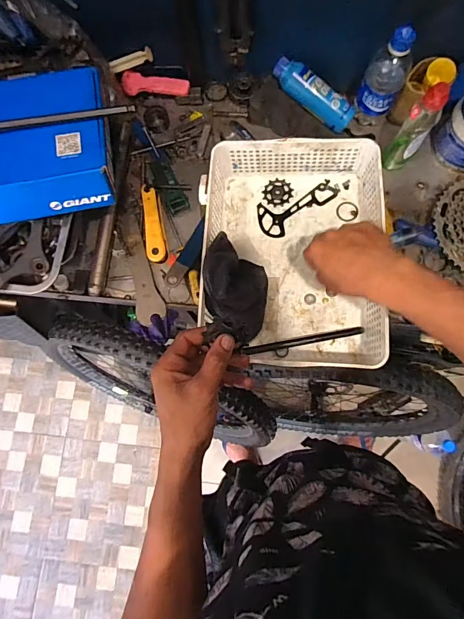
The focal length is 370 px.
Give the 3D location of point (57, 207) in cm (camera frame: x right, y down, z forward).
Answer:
(-23.7, -13.9, 50.3)

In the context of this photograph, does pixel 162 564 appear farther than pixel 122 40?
No

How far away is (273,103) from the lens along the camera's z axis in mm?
636

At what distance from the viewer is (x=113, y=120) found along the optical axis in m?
0.617

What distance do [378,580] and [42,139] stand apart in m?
0.571

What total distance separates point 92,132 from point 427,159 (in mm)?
565

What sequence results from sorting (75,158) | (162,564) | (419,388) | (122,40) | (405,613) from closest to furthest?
(405,613), (162,564), (75,158), (122,40), (419,388)

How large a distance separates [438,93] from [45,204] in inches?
21.68

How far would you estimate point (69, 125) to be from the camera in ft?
1.576

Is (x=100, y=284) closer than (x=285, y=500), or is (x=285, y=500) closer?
(x=285, y=500)

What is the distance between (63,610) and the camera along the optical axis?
128.0 cm

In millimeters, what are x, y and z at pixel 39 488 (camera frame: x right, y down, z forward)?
(-690, 636, 1362)

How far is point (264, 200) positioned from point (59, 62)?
37.0 centimetres

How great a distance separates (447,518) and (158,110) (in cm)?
146.6

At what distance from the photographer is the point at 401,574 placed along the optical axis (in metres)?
0.262

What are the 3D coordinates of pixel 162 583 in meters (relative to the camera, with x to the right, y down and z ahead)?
(-0.066, 0.258, 0.364)

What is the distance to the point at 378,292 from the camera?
401 millimetres

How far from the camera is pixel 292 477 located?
45.0 centimetres

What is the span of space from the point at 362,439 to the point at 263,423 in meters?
0.602

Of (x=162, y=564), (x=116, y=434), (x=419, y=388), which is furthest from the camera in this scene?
(x=116, y=434)

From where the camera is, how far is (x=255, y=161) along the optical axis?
0.591 meters

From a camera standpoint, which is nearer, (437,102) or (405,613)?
(405,613)

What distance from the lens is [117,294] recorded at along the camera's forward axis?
621 mm
